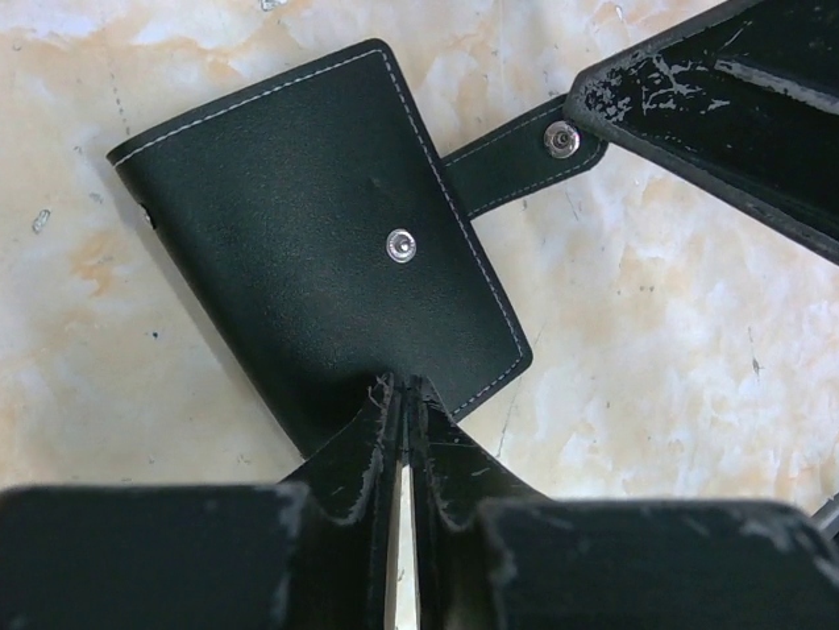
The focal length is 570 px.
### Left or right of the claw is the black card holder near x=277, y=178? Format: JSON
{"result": "left"}

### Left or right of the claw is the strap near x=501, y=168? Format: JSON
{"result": "right"}

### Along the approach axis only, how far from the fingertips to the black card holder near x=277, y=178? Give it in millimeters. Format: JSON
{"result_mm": 34}

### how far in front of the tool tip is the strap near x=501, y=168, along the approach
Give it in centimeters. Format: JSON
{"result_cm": 5.4}

